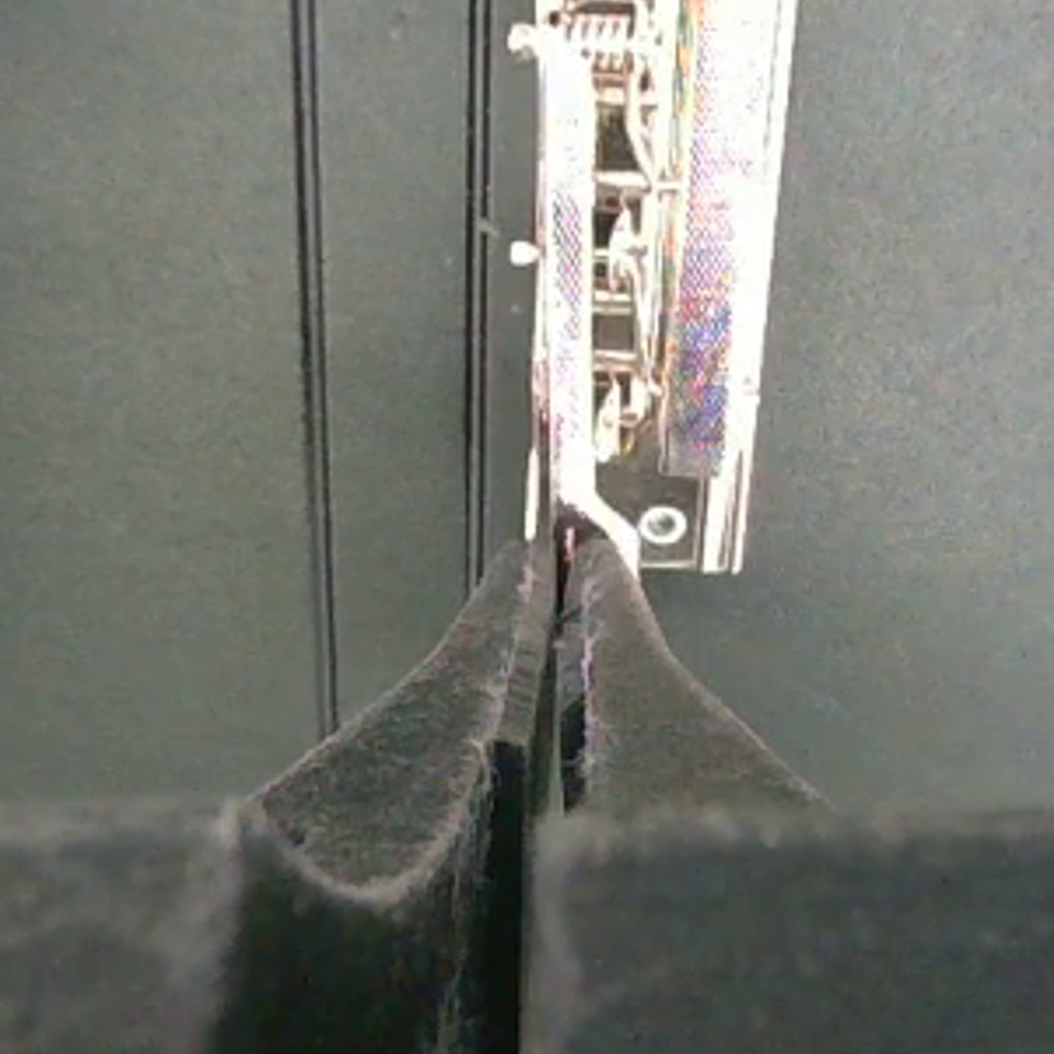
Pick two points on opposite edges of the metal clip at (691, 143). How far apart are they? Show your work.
Real span ≈ 2.8 cm
Edge pixels: (540, 129), (777, 152)
Span in pixels = √((777 - 540)² + (152 - 129)²) = 238 px
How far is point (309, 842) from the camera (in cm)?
7.2
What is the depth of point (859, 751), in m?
0.193
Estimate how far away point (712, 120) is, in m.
0.156
